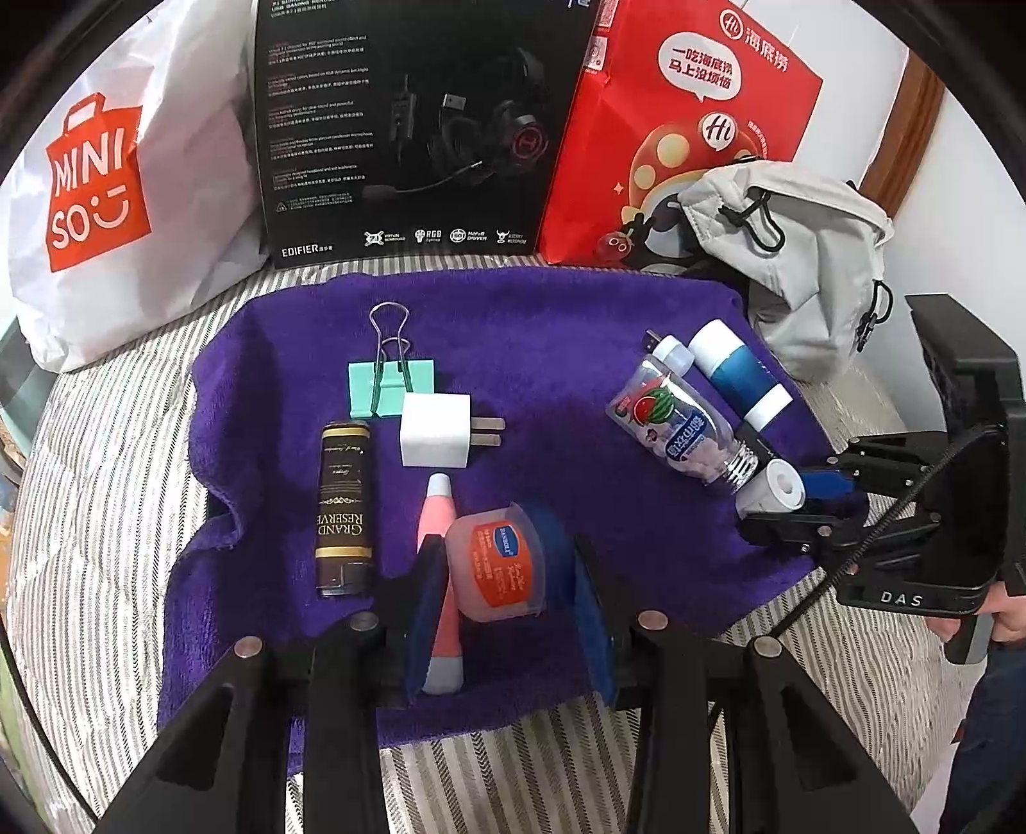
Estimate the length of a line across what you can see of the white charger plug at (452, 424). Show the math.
Actual size ≈ 3.1 cm
Opposite edges: (451, 468), (453, 394)
Apparent size = √((453 − 451)² + (468 − 394)²) = 74 px
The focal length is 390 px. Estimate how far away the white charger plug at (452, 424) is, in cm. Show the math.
Distance = focal length × actual size / apparent size = 390 × 3.1 / 74 = 16.3 cm
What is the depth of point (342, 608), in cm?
13.4
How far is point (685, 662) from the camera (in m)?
0.062
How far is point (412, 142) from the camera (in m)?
0.194
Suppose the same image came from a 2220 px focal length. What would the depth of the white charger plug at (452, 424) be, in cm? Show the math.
Distance = focal length × actual size / apparent size = 2220 × 3.1 / 74 = 93.0 cm
